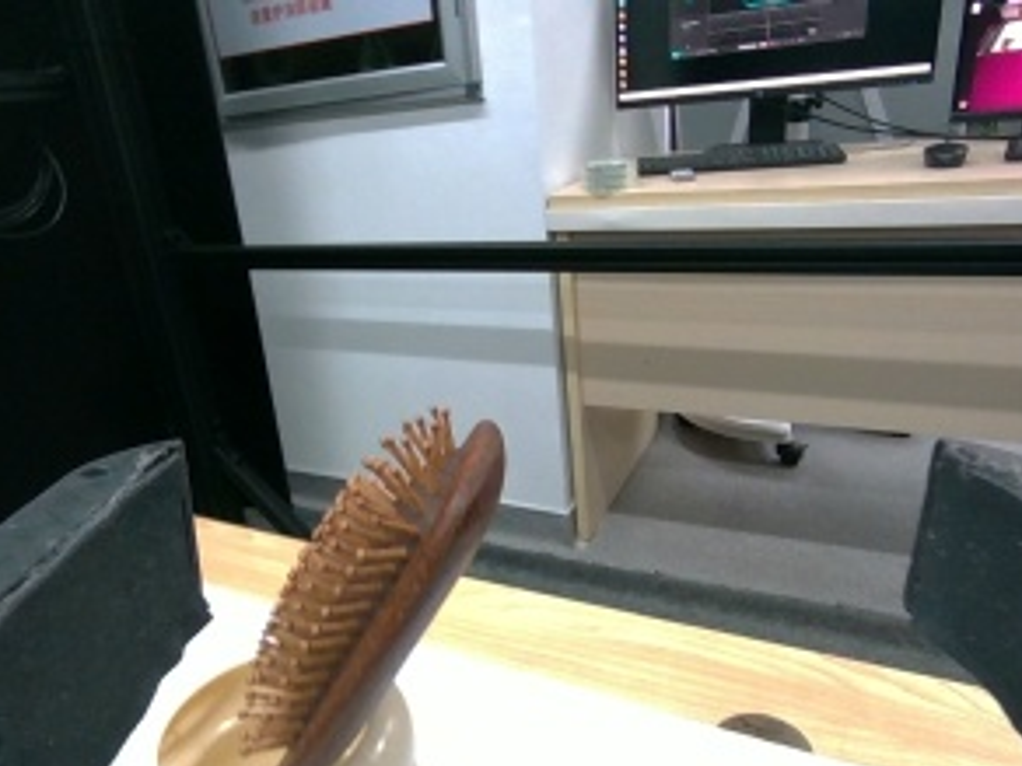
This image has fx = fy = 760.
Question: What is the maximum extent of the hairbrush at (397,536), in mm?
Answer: 110 mm or so.

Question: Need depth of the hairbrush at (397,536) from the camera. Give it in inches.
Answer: Maybe 8.1 in.

